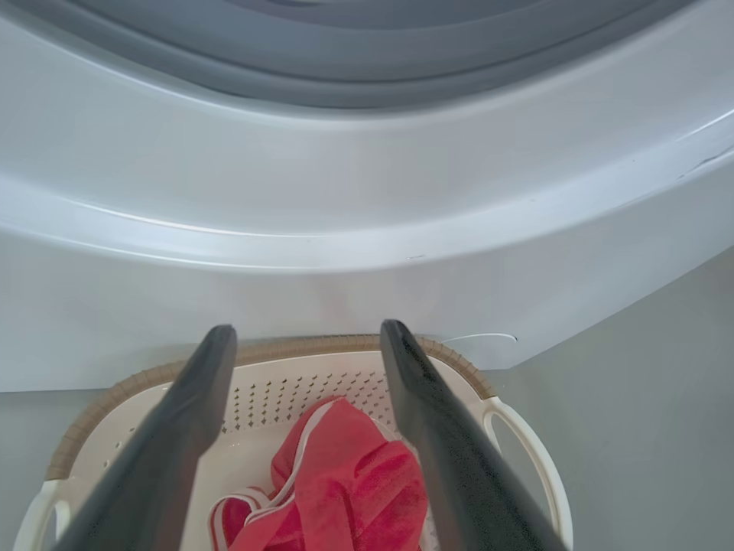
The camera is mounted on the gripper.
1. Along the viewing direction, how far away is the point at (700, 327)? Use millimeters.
570
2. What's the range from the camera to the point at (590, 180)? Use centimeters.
17.7
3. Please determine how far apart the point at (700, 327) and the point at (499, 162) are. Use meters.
0.589
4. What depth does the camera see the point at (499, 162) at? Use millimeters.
165
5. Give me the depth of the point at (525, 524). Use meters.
0.056
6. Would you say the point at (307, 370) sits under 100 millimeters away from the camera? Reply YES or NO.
NO
